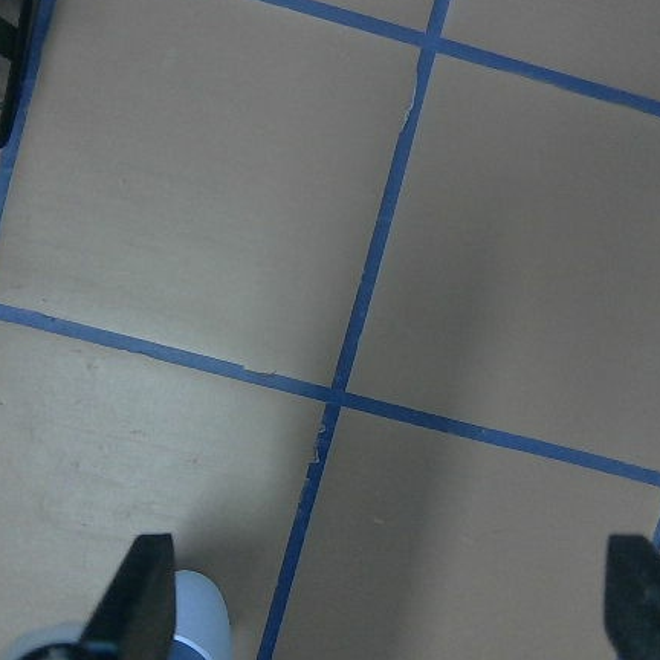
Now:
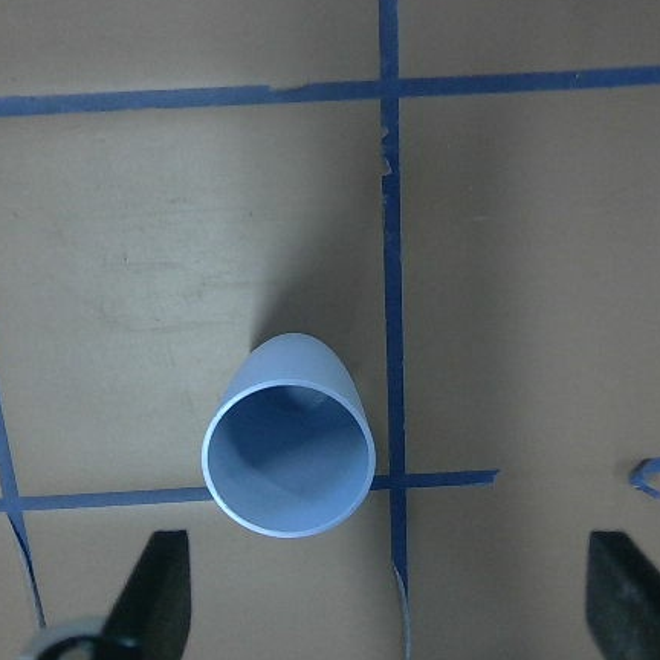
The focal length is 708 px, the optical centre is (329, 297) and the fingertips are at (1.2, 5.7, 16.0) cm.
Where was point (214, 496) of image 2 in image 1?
out of view
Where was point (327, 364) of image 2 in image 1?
[214, 618]
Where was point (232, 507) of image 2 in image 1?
out of view
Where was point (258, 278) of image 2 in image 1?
[182, 516]
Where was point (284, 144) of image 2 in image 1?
[240, 414]
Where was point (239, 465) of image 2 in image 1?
out of view
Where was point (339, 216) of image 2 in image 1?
[266, 484]
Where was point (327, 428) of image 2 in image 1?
out of view
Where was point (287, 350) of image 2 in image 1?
[184, 588]
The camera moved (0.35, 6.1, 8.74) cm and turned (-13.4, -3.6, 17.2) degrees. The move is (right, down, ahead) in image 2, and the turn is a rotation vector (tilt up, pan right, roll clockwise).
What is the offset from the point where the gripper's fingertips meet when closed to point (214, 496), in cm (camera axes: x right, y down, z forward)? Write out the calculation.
In image 1: out of view, so can't triangulate
Depth by eye: about 32.6 cm
Right of the camera = (x - centre x) * depth / focal length = (214 - 329) * 32.6 / 708 = -5.3 cm
Down from the camera = (y - centre y) * depth / focal length = (496 - 297) * 32.6 / 708 = 9.2 cm
Offset = (right, down, depth) - fingertips = (-5.3, 9.2, 32.6) - (1.2, 5.7, 16.0) = (-6.5, 3.5, 16.6) cm
Between the fingers? no
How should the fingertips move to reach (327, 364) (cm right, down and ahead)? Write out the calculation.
In image 1: (214, 618)
Lens distortion: small
With the camera's turn undone = (214, 618) rotated by (13.4, 3.6, -17.2) degrees = (334, 447)
Disparity in y = 447 - 364 = 83 px
Pixels from centre = 447 - 297 = 150 px
Depth = (focal length * move down - pixels from centre * move ahead) / disparity = (708 * 6.1 - 150 * 8.74) / 83 = (4318.8 - 1311) / 83 = 3007.8 / 83 = 36.2 cm
Right of the camera = (x - centre x) * depth / focal length = (327 - 329) * 36.2 / 708 = -0.1 cm
Down from the camera = (y - centre y) * depth / focal length = (364 - 297) * 36.2 / 708 = 3.4 cm
Offset = (right, down, depth) - fingertips = (-0.1, 3.4, 36.2) - (1.2, 5.7, 16.0) = (-1.3, -2.3, 20.2) cm
Between the fingers? no
